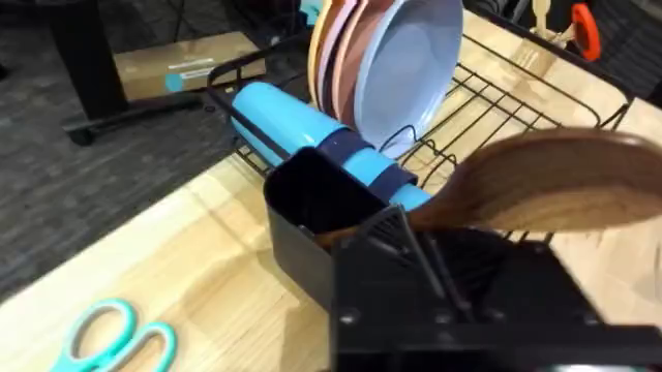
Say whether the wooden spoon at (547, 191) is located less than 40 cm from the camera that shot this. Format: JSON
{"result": true}
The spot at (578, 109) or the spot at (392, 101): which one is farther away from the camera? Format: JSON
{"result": "spot at (578, 109)"}
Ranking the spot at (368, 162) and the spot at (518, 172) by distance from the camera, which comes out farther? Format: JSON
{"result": "spot at (368, 162)"}
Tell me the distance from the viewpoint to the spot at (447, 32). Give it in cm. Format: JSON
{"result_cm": 39.7}
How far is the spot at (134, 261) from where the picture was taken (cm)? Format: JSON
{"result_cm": 31.5}
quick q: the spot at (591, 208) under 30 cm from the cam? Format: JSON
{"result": true}
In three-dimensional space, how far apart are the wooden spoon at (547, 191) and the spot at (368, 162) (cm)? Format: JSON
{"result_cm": 16.3}
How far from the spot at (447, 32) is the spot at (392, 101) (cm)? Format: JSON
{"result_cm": 9.5}
